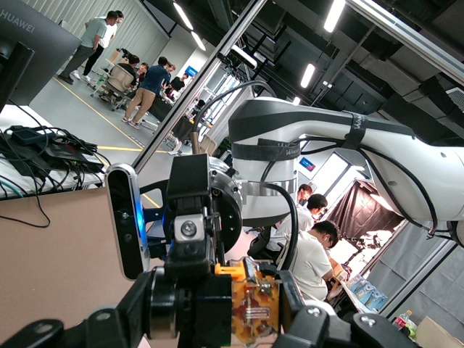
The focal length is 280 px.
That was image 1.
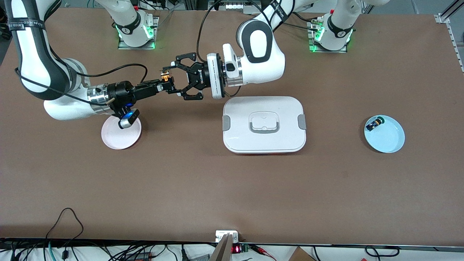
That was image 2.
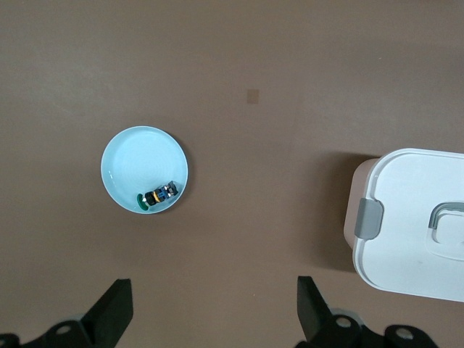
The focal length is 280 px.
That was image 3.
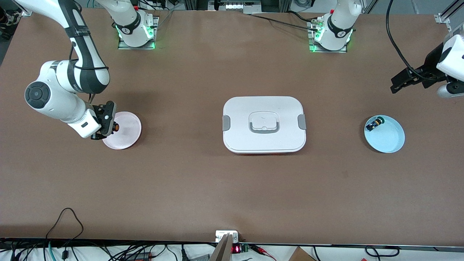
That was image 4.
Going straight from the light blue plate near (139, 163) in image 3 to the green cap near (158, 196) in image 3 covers 8.9 cm.
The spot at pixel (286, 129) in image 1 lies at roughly 35.9 cm from the camera.
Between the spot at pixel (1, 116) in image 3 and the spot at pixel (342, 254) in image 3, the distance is 79.7 cm.
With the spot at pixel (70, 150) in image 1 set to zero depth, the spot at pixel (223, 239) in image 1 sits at -80.2 cm.
